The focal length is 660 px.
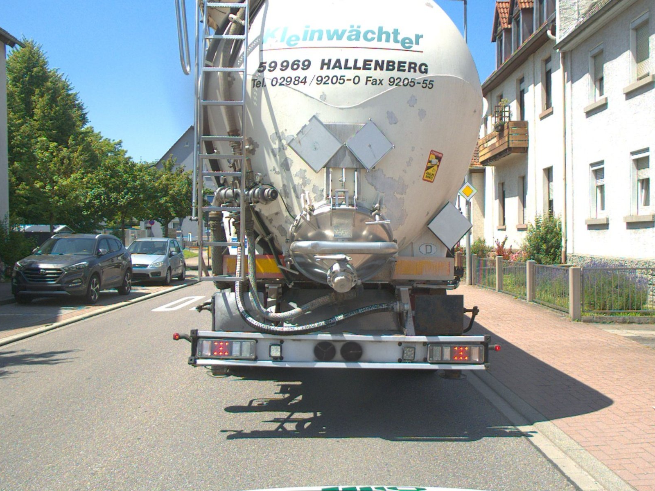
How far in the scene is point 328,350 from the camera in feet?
16.8

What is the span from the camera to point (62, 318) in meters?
13.4

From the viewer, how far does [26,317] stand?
13577 millimetres

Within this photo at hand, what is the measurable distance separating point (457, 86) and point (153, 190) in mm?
23652

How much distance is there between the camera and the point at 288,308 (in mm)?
5673

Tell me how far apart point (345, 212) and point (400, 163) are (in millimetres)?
619

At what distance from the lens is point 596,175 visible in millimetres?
18008

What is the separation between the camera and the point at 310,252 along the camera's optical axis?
5.03m

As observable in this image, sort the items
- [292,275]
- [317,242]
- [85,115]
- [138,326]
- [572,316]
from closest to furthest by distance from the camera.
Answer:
[317,242], [292,275], [572,316], [138,326], [85,115]

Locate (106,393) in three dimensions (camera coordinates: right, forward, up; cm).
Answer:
(-226, 683, -144)

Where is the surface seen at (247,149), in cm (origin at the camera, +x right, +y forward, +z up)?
(-63, 522, 72)

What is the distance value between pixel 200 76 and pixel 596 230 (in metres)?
15.1

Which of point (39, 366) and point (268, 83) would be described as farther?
point (39, 366)

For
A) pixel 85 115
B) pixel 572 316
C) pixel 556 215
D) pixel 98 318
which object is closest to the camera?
pixel 572 316

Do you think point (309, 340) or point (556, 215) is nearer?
point (309, 340)

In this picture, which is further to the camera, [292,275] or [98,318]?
[98,318]

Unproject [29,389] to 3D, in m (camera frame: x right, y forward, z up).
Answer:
(-3.18, 7.10, -1.46)

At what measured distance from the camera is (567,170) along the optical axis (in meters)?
19.7

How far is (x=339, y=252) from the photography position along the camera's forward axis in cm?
496

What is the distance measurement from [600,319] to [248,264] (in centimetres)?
828

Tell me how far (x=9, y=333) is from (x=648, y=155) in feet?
44.9

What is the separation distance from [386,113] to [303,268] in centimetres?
142

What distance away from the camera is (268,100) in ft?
17.2
